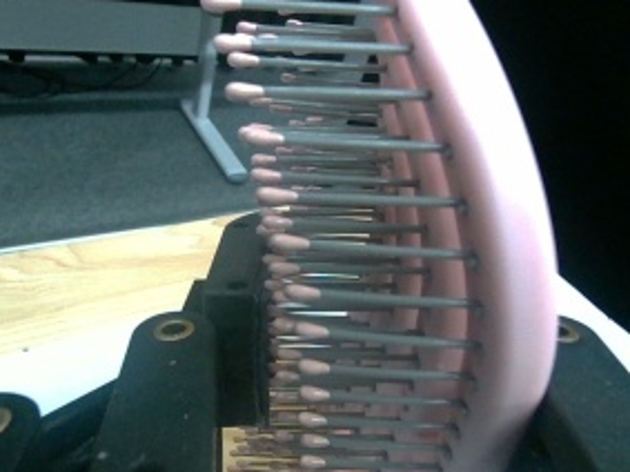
Range to point <234, 116>?
1.88 m
Distance between point <499, 421> and point <234, 116> please
1.91 m
How far off is point <419, 228> from whoever took this picture?
0.07 m
